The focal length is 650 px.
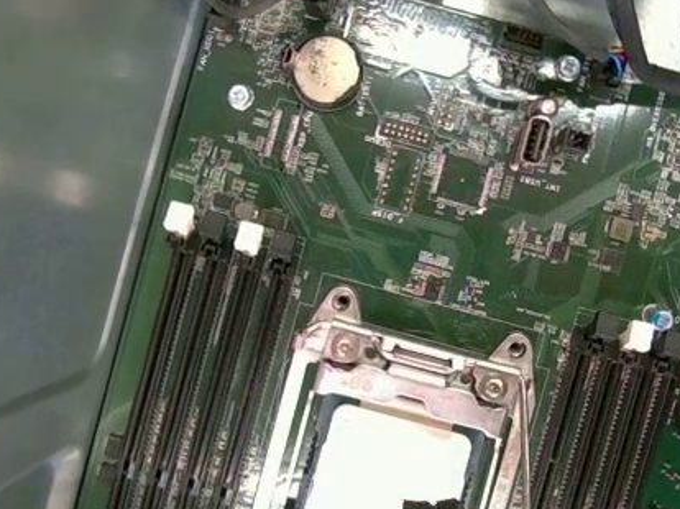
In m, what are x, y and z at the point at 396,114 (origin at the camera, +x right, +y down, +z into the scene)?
(0.018, -0.043, 0.199)

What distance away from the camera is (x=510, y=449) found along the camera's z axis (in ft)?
0.638

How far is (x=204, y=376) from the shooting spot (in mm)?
202

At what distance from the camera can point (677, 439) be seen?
17.8cm

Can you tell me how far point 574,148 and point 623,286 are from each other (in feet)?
0.150

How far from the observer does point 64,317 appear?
0.171 meters

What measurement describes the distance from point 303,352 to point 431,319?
4.0 centimetres

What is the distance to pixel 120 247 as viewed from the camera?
194mm

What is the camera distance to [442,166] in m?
0.198

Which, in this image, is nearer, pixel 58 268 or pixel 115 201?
pixel 58 268

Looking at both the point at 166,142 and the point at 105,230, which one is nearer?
the point at 105,230

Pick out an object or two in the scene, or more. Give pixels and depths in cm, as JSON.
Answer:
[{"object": "cpu", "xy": [375, 472], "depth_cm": 19.2}]

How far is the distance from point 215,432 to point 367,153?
97 mm

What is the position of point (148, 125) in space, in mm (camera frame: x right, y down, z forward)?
(-54, -37, 190)

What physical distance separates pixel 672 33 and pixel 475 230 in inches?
3.74

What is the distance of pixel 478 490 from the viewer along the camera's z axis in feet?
0.639

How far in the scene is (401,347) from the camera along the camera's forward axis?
194 millimetres
